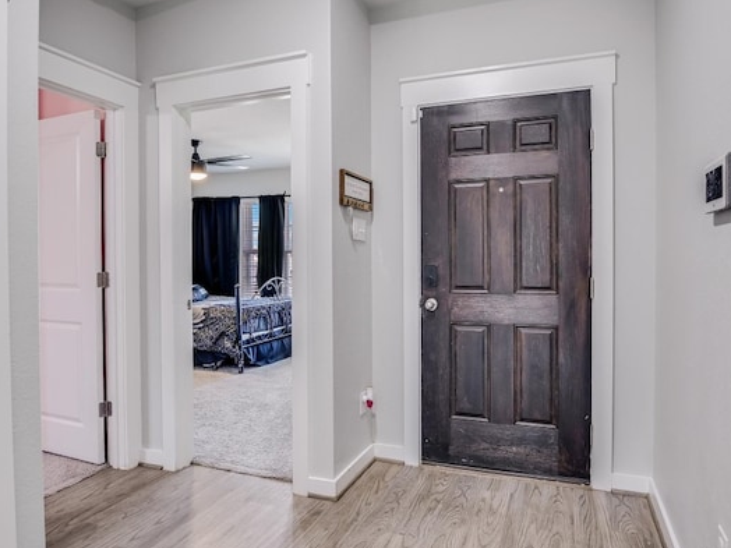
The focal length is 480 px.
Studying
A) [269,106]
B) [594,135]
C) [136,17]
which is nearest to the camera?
[594,135]

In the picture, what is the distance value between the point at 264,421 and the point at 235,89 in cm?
227

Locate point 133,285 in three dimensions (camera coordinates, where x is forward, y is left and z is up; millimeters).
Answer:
(2796, 1292, -61)

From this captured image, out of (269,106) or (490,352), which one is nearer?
(490,352)

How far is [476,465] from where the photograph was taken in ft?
8.60

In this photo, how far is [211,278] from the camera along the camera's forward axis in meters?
8.49

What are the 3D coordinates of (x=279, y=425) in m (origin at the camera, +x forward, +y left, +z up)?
(3.48, 0.60, -1.07)

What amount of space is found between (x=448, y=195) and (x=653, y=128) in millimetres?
1054

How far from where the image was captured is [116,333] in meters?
2.78

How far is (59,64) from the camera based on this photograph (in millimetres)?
2410

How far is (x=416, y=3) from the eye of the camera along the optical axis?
2715 mm

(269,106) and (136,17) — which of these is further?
(269,106)

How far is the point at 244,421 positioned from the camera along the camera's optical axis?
11.8 feet

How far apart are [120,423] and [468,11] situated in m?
2.99

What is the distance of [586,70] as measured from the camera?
236cm

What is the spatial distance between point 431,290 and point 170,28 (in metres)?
2.06

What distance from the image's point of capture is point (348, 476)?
2.52 metres

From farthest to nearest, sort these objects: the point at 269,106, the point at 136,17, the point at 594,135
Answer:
the point at 269,106 > the point at 136,17 > the point at 594,135

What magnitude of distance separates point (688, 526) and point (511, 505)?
808 millimetres

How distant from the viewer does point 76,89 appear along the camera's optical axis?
249 cm

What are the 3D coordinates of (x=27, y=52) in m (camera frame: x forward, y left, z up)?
(1.73, 1.16, 0.76)

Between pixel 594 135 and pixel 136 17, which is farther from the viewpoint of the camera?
pixel 136 17

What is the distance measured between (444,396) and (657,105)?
1.83 meters
